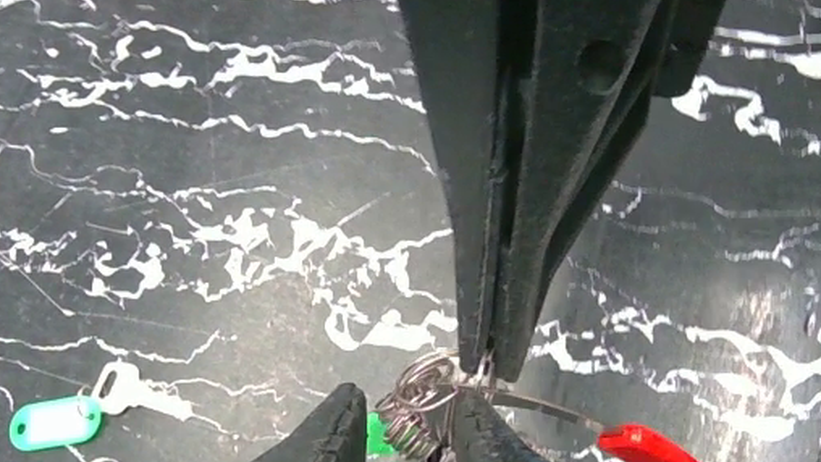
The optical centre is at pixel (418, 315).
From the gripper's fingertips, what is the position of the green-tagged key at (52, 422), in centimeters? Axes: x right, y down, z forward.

[-17.2, 3.3, 18.1]

